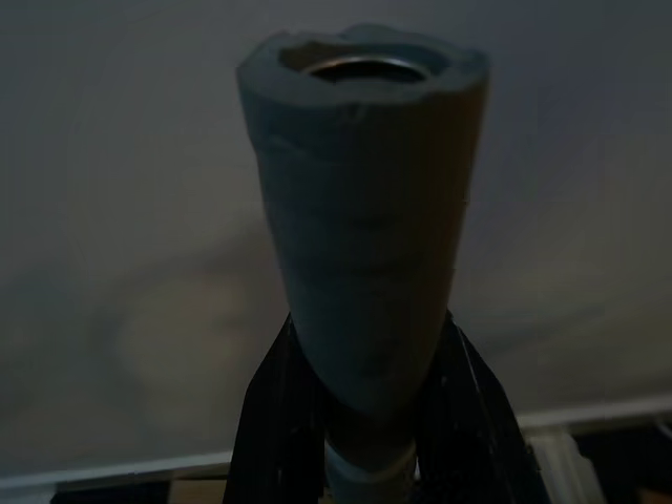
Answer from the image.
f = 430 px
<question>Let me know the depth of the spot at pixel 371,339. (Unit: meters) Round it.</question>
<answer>0.06 meters from the camera.</answer>
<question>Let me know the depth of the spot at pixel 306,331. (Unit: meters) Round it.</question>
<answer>0.07 meters from the camera.</answer>
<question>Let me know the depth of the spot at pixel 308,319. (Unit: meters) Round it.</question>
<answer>0.06 meters from the camera.</answer>
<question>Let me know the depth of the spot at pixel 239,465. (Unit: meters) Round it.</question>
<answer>0.06 meters from the camera.</answer>
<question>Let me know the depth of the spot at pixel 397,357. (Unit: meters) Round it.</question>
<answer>0.07 meters from the camera.</answer>
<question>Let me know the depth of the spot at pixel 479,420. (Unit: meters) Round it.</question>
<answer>0.06 meters from the camera.</answer>
